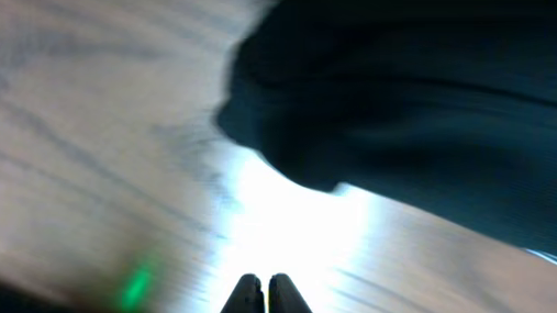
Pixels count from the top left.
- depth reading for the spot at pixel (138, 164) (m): 0.147
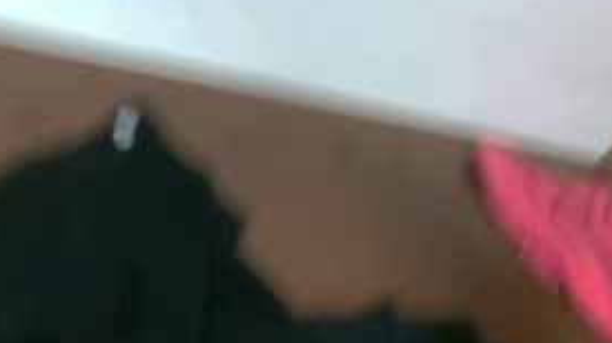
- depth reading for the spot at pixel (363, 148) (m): 0.817
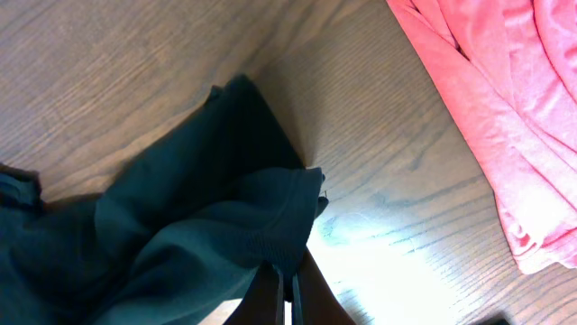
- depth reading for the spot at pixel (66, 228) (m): 0.367
